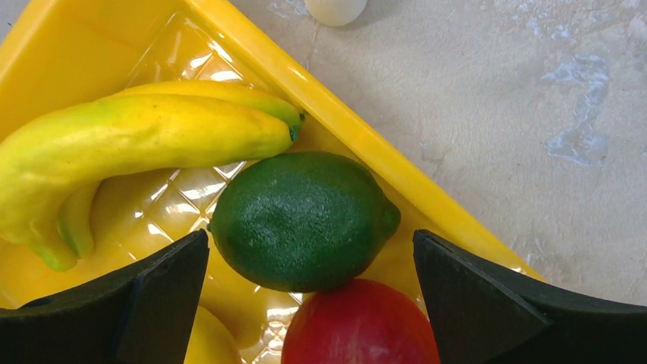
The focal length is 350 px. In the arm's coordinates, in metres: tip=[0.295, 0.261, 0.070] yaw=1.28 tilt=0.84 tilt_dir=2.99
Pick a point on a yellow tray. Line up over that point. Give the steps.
Yellow tray: pixel (98, 40)
Where the gripper would land: (310, 247)
Error right in the image ≈ -0.108 m
Error up in the image ≈ 0.099 m
Image right, in the arm's axes = (cos(yaw), sin(yaw)) = (cos(1.28), sin(1.28)) = (0.287, 0.958)
Image up, in the arm's axes = (-sin(yaw), cos(yaw)) = (-0.958, 0.287)
Move = error right × image right + error up × image up = -0.108 × (0.287, 0.958) + 0.099 × (-0.958, 0.287) = (-0.126, -0.075) m
Target = tip + move = (0.295, 0.261) + (-0.126, -0.075) = (0.169, 0.186) m
Length of the move = √((-0.126)² + (-0.075)²) = 0.147 m
Lined up already (within 0.02 m)? 0.147 ≥ 0.02, so no
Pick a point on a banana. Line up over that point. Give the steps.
Banana: pixel (110, 137)
Where the gripper would land: (310, 247)
Error right in the image ≈ -0.078 m
Error up in the image ≈ 0.045 m
Image right, in the arm's axes = (cos(yaw), sin(yaw)) = (cos(1.28), sin(1.28)) = (0.287, 0.958)
Image up, in the arm's axes = (-sin(yaw), cos(yaw)) = (-0.958, 0.287)
Move = error right × image right + error up × image up = -0.078 × (0.287, 0.958) + 0.045 × (-0.958, 0.287) = (-0.065, -0.062) m
Target = tip + move = (0.295, 0.261) + (-0.065, -0.062) = (0.230, 0.199) m
Length of the move = √((-0.065)² + (-0.062)²) = 0.090 m
Lined up already (within 0.02 m)? 0.090 ≥ 0.02, so no
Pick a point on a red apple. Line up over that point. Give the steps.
Red apple: pixel (359, 332)
Where the gripper would land: (310, 247)
Error right in the image ≈ 0.020 m
Error up in the image ≈ -0.034 m
Image right, in the arm's axes = (cos(yaw), sin(yaw)) = (cos(1.28), sin(1.28)) = (0.287, 0.958)
Image up, in the arm's axes = (-sin(yaw), cos(yaw)) = (-0.958, 0.287)
Move = error right × image right + error up × image up = 0.020 × (0.287, 0.958) + (-0.034) × (-0.958, 0.287) = (0.038, 0.009) m
Target = tip + move = (0.295, 0.261) + (0.038, 0.009) = (0.333, 0.270) m
Length of the move = √(0.038² + 0.009²) = 0.039 m
Lined up already (within 0.02 m)? 0.039 ≥ 0.02, so no
